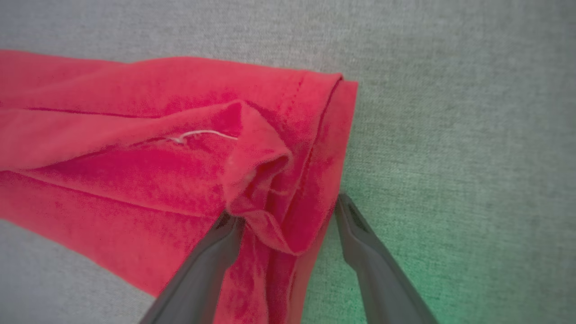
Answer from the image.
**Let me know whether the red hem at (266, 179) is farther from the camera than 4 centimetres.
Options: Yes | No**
Yes

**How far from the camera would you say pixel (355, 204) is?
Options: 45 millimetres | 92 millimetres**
92 millimetres

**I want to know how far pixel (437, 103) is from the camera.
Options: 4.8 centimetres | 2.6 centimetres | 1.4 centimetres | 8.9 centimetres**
8.9 centimetres

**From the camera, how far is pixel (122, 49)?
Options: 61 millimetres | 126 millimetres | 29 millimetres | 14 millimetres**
126 millimetres

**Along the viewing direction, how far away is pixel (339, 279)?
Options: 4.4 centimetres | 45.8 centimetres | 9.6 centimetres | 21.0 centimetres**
9.6 centimetres

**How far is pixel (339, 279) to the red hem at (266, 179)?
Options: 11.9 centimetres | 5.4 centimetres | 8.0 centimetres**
5.4 centimetres

